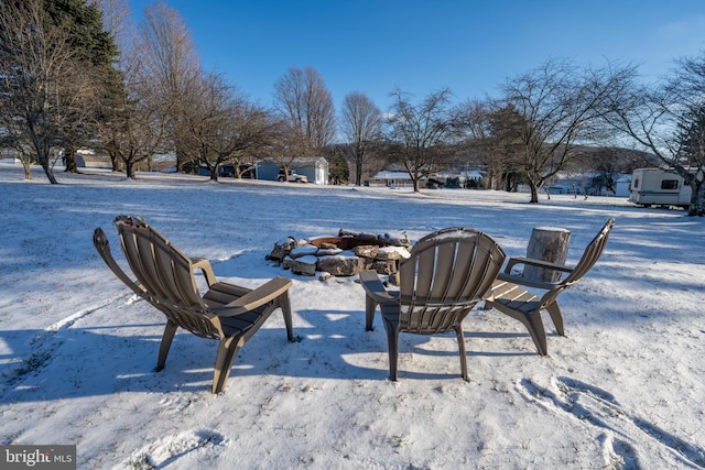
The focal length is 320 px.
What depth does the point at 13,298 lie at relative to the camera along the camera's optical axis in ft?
10.9

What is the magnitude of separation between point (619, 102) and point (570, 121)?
236 cm

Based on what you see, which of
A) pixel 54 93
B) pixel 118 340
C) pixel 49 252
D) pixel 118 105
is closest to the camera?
pixel 118 340

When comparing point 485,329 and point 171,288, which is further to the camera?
point 485,329

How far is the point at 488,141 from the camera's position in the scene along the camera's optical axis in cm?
1973

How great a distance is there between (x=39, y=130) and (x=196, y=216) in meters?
7.80

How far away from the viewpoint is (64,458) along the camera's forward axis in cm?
155

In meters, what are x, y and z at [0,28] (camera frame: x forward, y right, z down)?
(11.45, -12.58, -7.40)

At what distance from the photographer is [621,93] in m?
13.9

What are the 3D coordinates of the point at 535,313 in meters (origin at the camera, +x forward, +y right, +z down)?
(2.37, 1.36, 0.58)

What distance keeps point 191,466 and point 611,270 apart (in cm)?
552

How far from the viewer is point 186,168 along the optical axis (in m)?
30.2

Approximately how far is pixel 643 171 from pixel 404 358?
887 inches

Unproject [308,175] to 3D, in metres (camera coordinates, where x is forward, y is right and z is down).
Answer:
(34.34, -4.66, -6.38)

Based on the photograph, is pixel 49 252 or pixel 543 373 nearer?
pixel 543 373

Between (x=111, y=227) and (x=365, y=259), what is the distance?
546 cm

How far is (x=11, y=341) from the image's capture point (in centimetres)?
250

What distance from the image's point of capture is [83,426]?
1709mm

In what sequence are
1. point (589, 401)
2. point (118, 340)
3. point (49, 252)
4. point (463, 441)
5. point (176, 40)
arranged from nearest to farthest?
point (463, 441), point (589, 401), point (118, 340), point (49, 252), point (176, 40)

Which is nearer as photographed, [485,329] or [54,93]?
[485,329]

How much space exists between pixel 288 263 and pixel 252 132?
51.7 ft

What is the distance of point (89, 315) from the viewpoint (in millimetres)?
2998

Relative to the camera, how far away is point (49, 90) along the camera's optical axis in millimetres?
10852
